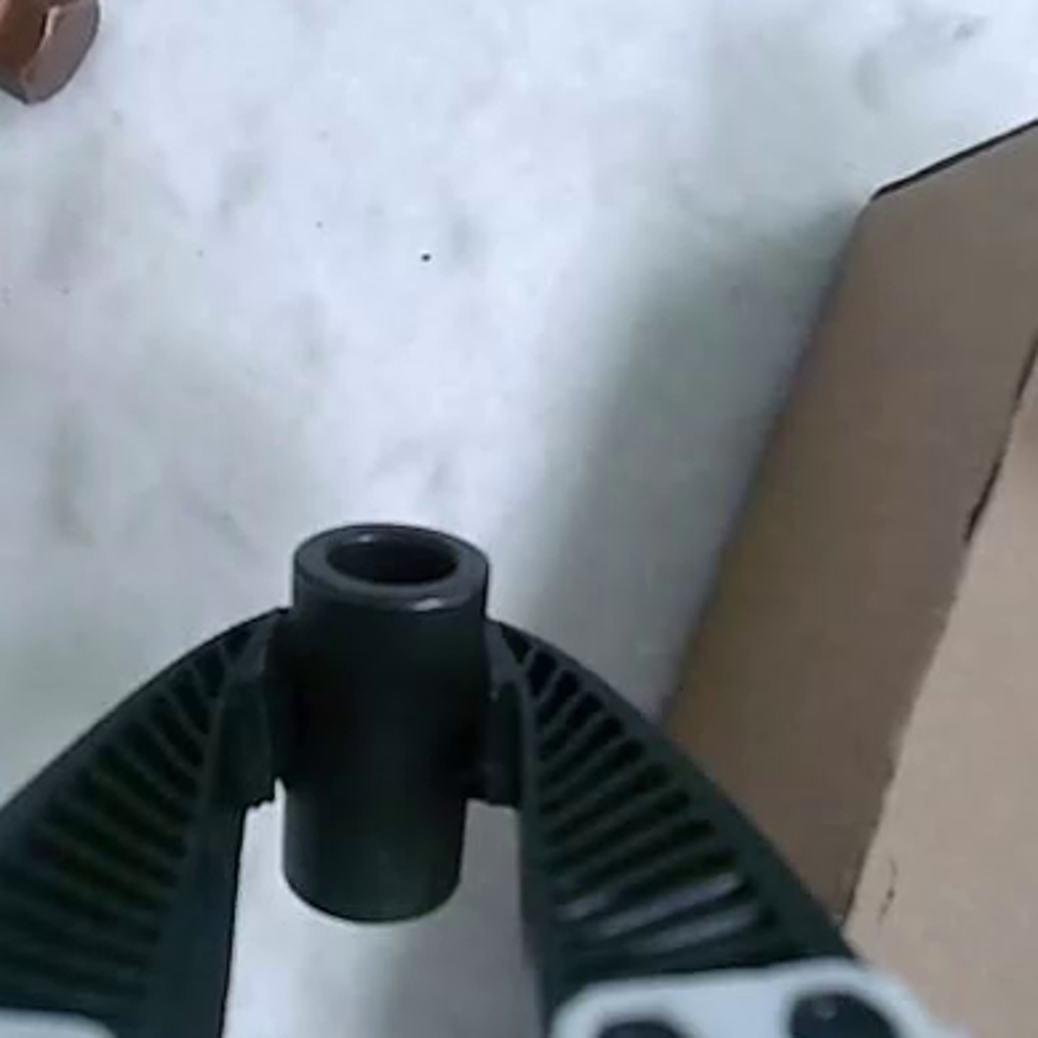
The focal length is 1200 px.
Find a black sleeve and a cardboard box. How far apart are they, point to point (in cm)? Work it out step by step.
Black sleeve: at (385, 708), depth ≈ 11.9 cm
Cardboard box: at (817, 583), depth ≈ 15.8 cm
Offset across the image ≈ 5.6 cm
Depth offset = 15.8 - 11.9 = 3.9 cm
Distance = √(offset across the image² + depth offset²) = √(5.6² + 3.9²) = 6.8 cm
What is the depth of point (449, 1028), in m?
0.167
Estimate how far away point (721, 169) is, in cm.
17.9
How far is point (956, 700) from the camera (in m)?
0.194
